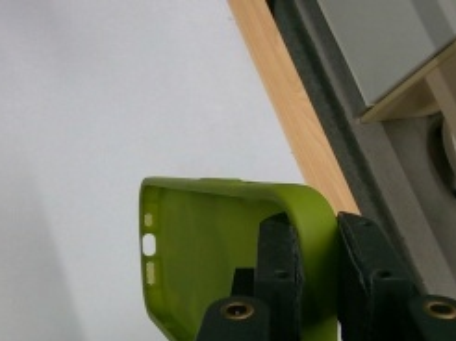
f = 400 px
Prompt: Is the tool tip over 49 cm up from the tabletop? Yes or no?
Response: No

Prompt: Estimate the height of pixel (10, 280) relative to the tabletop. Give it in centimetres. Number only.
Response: 0.0

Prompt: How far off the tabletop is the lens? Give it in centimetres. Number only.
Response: 36.1

